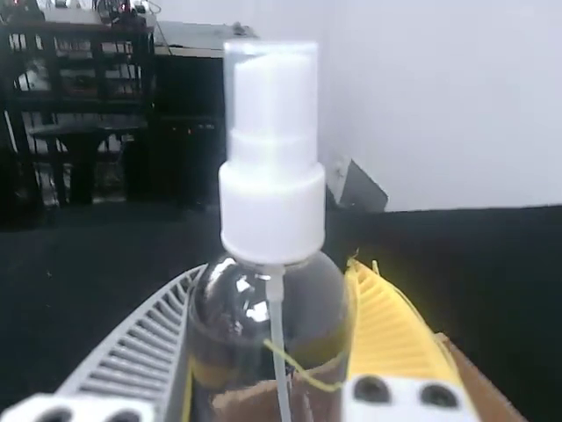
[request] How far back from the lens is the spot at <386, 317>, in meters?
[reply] 0.100 m
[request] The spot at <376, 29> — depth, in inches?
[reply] 51.5 in
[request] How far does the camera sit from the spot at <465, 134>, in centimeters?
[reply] 99.1 cm
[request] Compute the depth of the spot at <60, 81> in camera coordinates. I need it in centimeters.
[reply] 102.4 cm
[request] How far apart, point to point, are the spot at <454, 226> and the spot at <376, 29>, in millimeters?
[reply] 1008 mm
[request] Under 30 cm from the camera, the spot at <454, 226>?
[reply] nope
